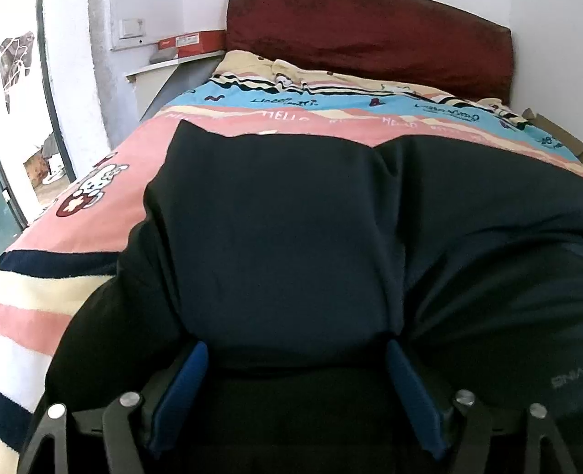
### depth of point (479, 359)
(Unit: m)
0.096 metres

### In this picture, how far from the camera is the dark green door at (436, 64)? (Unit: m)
No dark green door visible

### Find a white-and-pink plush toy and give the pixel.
Not visible

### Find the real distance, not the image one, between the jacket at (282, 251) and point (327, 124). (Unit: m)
0.481 metres

